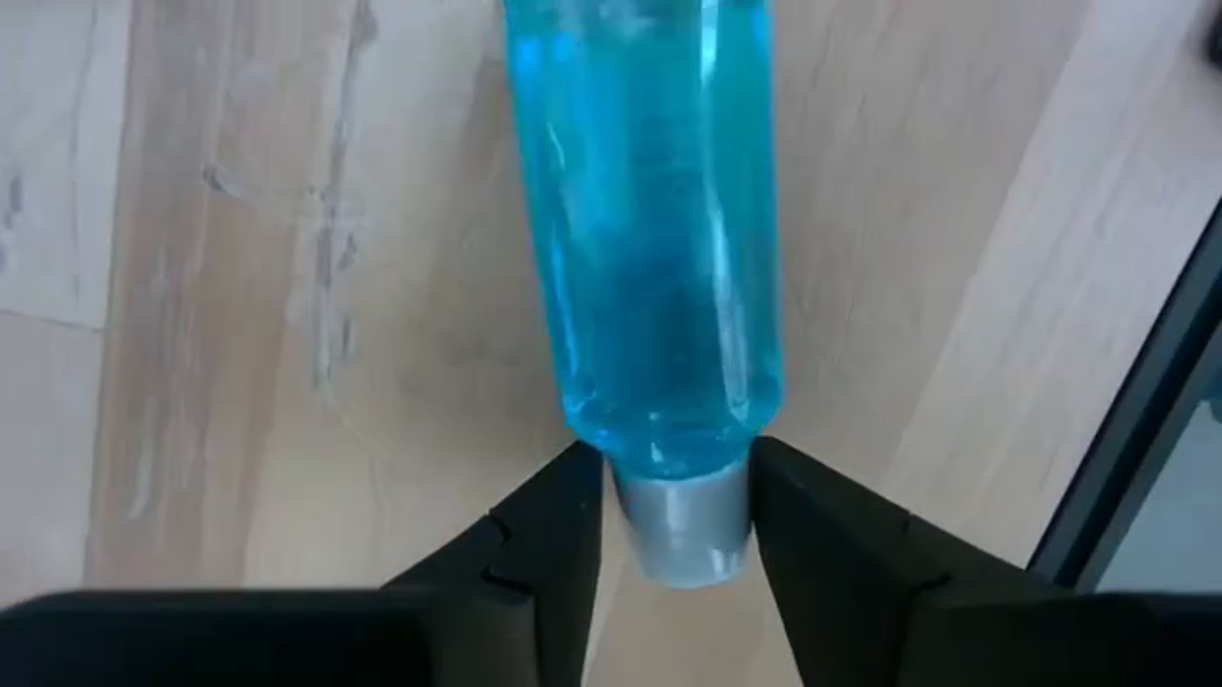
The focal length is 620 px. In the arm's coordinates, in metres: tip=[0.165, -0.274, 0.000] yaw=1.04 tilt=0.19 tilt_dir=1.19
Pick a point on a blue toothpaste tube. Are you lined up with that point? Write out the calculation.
Blue toothpaste tube: at (652, 249)
Where the gripper would land: (673, 457)
Offset right in the picture ~ -0.008 m
Offset up in the picture ~ 0.039 m
Picture right, in the arm's axes = (cos(yaw), sin(yaw)) = (cos(1.04), sin(1.04)) = (0.506, 0.862)
Picture up, in the arm's axes = (-sin(yaw), cos(yaw)) = (-0.862, 0.506)
Move = offset right * picture right + offset up * picture up = -0.008 * (0.506, 0.862) + 0.039 * (-0.862, 0.506) = (-0.038, 0.013) m
New position = tip + move = (0.165, -0.274) + (-0.038, 0.013) = (0.127, -0.261) m
Length of the move = sqrt((-0.038)**2 + 0.013**2) = 0.040 m
Lined up (within 0.02 m)? 0.040 >= 0.02, so no
